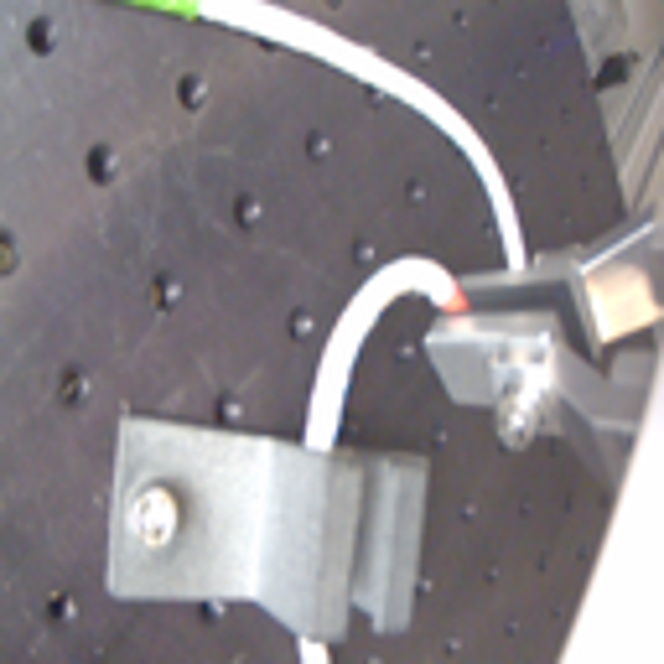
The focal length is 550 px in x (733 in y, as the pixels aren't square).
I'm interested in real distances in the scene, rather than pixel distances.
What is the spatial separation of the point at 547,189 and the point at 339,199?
0.101m

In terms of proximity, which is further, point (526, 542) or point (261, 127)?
point (526, 542)

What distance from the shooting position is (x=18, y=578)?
8.9 cm

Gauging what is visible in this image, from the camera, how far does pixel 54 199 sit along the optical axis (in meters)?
0.095

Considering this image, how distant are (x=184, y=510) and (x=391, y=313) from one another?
0.068 metres

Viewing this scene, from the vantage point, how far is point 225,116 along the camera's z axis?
0.117 metres

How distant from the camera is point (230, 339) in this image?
0.118 metres

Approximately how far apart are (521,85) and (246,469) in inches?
5.73

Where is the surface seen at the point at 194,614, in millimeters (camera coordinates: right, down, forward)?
(-31, 46, 111)

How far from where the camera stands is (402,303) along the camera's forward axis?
148 millimetres

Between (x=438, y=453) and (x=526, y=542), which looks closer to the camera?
(x=438, y=453)

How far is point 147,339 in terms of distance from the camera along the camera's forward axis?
0.107 meters

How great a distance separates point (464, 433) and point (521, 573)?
0.054 m

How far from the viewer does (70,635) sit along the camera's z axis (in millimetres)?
95

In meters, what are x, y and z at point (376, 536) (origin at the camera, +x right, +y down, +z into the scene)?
(0.009, 0.034, 0.119)

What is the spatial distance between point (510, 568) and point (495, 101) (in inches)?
4.83

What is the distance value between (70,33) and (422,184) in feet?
0.325

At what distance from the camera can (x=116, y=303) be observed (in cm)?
10.3

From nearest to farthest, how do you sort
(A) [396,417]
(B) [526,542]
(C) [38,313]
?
(C) [38,313], (A) [396,417], (B) [526,542]

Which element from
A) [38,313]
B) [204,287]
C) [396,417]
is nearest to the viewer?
[38,313]

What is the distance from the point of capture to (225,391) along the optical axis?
117 mm

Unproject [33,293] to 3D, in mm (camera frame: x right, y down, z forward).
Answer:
(-57, -6, 93)

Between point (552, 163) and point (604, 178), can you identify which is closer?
point (552, 163)
